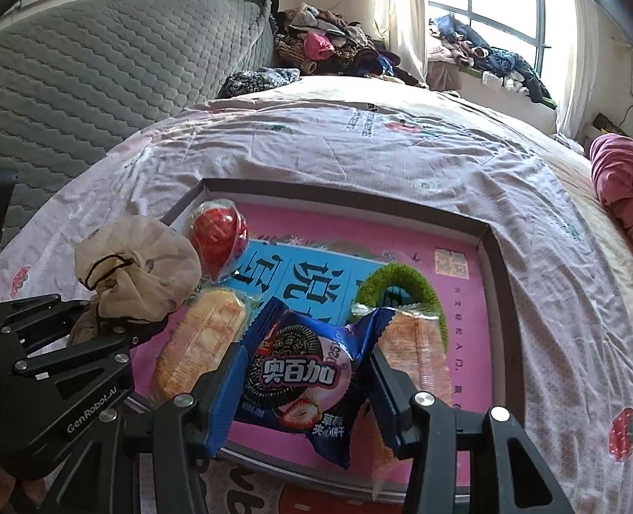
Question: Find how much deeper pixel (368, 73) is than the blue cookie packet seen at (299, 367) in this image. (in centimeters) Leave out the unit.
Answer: 121.8

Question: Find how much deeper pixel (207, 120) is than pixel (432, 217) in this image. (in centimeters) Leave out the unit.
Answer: 27.9

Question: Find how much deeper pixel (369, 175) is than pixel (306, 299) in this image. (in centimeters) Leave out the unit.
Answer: 11.8

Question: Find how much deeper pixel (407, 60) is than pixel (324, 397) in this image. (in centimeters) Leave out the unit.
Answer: 147.9

